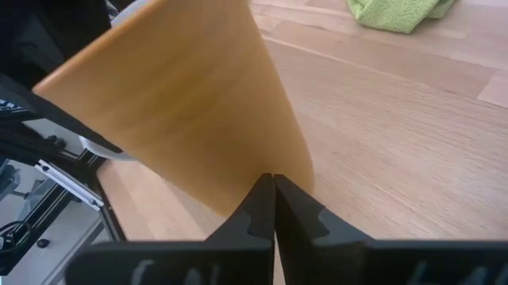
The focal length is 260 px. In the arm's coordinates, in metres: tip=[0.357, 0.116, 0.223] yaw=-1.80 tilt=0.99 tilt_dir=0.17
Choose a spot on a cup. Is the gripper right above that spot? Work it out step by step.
Cup: pixel (170, 85)
Going straight down, the gripper lands at: (370, 250)
Offset right in the image ~ -0.014 m
Offset up in the image ~ 0.021 m
Image right, in the arm's axes = (cos(yaw), sin(yaw)) = (cos(-1.80), sin(-1.80)) = (-0.227, -0.974)
Image up, in the arm's axes = (-sin(yaw), cos(yaw)) = (0.974, -0.227)
Move = offset right * image right + offset up * image up = -0.014 * (-0.227, -0.974) + 0.021 * (0.974, -0.227) = (0.024, 0.009) m
New position = tip + move = (0.357, 0.116) + (0.024, 0.009) = (0.381, 0.125) m
Distance to move = sqrt(0.024**2 + 0.009**2) = 0.026 m
Lined up (within 0.02 m)? 0.026 >= 0.02, so no
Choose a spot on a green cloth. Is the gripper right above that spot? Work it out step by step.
Green cloth: pixel (392, 15)
Going straight down, the gripper lands at: (370, 250)
Offset right in the image ~ 0.100 m
Offset up in the image ~ 0.320 m
Image right, in the arm's axes = (cos(yaw), sin(yaw)) = (cos(-1.80), sin(-1.80)) = (-0.227, -0.974)
Image up, in the arm's axes = (-sin(yaw), cos(yaw)) = (0.974, -0.227)
Move = offset right * image right + offset up * image up = 0.100 * (-0.227, -0.974) + 0.320 * (0.974, -0.227) = (0.289, -0.170) m
New position = tip + move = (0.357, 0.116) + (0.289, -0.170) = (0.646, -0.054) m
Distance to move = sqrt(0.289**2 + (-0.170)**2) = 0.335 m
Lined up (within 0.02 m)? 0.335 >= 0.02, so no
